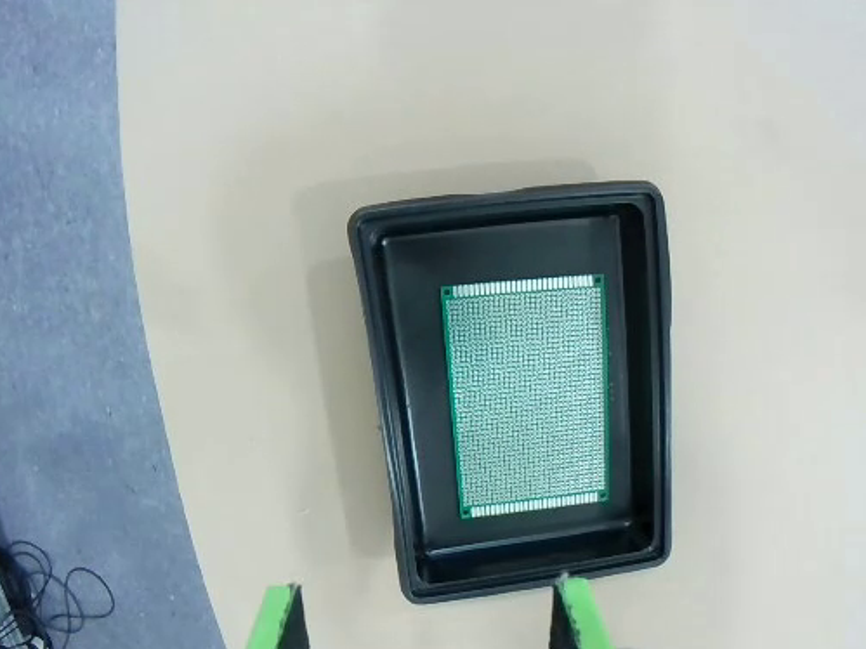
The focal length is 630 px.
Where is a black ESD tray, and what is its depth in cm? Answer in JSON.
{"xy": [419, 245], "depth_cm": 27.9}
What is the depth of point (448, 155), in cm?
27.1
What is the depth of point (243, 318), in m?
0.289
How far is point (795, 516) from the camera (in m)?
0.336
